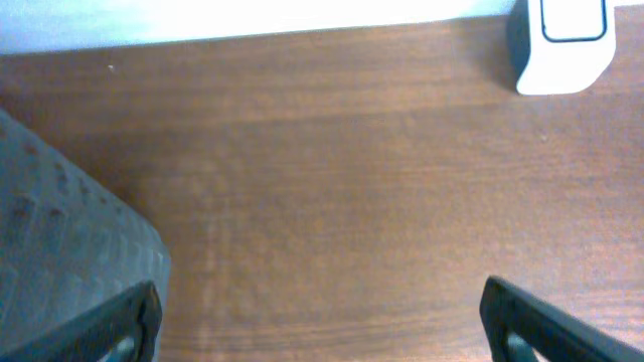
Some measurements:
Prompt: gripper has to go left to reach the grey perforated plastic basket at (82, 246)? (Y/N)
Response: Y

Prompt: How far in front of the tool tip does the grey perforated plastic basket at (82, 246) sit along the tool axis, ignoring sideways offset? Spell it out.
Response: nine centimetres

